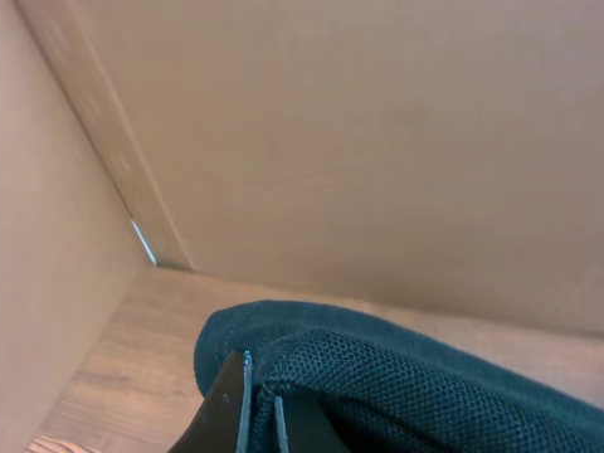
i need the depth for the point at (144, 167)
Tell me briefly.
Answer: About 0.67m.
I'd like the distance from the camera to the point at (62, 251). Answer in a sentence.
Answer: The point at (62, 251) sits about 0.65m away.
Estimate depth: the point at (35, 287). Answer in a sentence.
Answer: The camera is 0.61m from the point at (35, 287).
